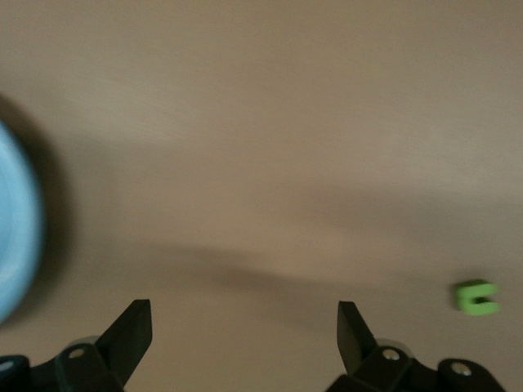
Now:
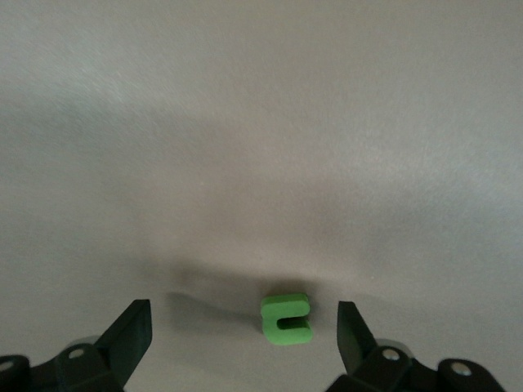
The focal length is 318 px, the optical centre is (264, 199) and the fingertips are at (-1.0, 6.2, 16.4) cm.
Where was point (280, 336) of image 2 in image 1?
[473, 309]
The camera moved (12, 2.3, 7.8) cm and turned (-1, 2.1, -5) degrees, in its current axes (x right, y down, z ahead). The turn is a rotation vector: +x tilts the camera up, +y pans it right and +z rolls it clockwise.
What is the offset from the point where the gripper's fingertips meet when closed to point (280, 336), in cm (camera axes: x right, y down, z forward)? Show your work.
Same point in image 1: (473, 309)
Lens distortion: small
Corrected for the turn = (473, 309) rotated by (1, -2.1, 5) degrees = (446, 317)
Disparity in x = 446 - 280 = 166 px
Pixels from centre = 446 - 264 = 182 px
Depth = (focal length * move right - pixels from centre * move ahead) / disparity = (318 * 12 - 182 * 7.8) / 166 = (3816 - 1419.6) / 166 = 2396.4 / 166 = 14.4 cm
Right of the camera = (x - centre x) * depth / focal length = (280 - 264) * 14.4 / 318 = 0.7 cm
Down from the camera = (y - centre y) * depth / focal length = (336 - 199) * 14.4 / 318 = 6.2 cm
From the fingertips = (right, down, depth) - fingertips = (0.7, 6.2, 14.4) - (-1.0, 6.2, 16.4) = (1.7, 0.0, -2.0) cm
Between the fingers? yes
